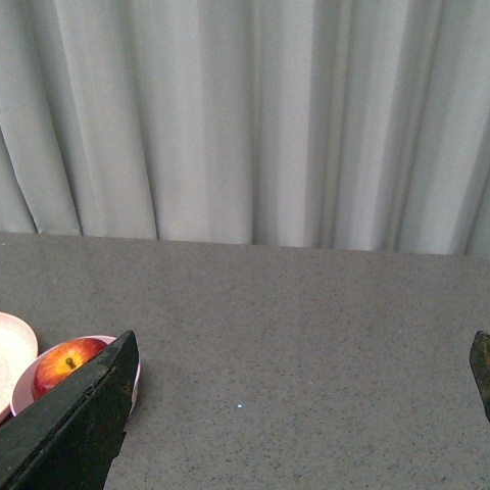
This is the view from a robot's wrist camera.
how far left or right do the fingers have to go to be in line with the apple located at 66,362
19.6 centimeters left.
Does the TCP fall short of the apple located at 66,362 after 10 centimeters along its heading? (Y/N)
Y.
